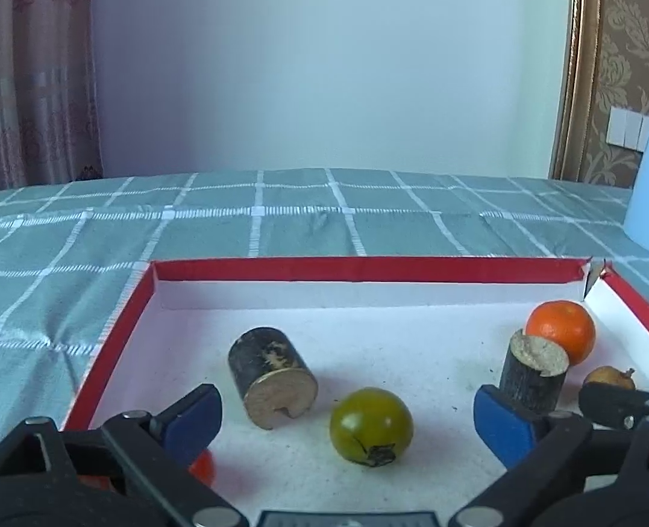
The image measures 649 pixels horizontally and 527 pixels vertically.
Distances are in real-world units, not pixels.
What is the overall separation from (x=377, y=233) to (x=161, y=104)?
3.053ft

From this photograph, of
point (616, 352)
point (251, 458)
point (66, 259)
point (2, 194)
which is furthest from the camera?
point (2, 194)

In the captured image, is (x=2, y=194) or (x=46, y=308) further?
(x=2, y=194)

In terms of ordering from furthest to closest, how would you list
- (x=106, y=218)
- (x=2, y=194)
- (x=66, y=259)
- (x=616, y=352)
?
(x=2, y=194) → (x=106, y=218) → (x=66, y=259) → (x=616, y=352)

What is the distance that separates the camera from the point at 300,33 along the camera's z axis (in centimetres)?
97.9

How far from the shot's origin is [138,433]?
87mm

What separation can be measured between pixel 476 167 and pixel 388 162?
0.219m

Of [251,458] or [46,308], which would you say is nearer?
[251,458]

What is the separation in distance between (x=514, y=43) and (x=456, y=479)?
3.381 ft

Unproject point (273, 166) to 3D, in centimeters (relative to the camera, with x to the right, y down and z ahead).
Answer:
(-13.1, -25.0, 113.6)

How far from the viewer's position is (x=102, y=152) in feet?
3.856

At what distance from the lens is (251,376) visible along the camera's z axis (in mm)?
184

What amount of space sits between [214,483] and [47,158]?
1125 millimetres

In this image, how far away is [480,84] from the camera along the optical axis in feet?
3.162

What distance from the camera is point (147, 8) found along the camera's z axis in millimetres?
980

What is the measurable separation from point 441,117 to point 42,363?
1000mm

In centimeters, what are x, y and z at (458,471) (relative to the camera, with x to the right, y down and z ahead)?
(5.8, 9.0, 17.4)

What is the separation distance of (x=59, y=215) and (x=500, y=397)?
1.507ft

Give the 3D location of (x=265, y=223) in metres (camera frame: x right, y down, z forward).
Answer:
(-0.055, -0.037, 0.418)

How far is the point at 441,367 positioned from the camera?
23.7cm

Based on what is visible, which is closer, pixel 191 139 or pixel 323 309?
pixel 323 309

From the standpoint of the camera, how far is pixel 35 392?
20.0 cm

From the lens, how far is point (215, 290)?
277 mm
